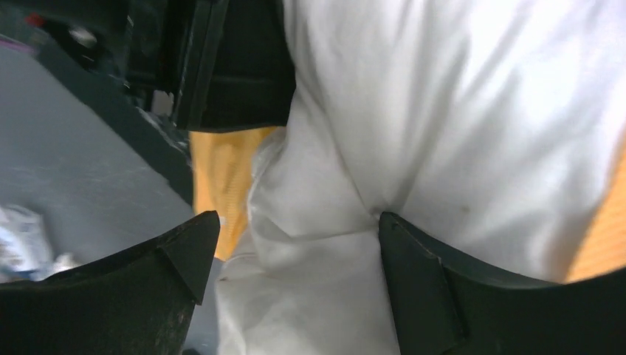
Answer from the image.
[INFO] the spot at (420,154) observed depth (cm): 13.5
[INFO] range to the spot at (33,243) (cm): 48.3
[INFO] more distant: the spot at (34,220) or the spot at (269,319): spot at (34,220)
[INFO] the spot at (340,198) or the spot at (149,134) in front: spot at (340,198)
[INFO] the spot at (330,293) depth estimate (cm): 15.3
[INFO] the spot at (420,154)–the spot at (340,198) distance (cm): 4.2
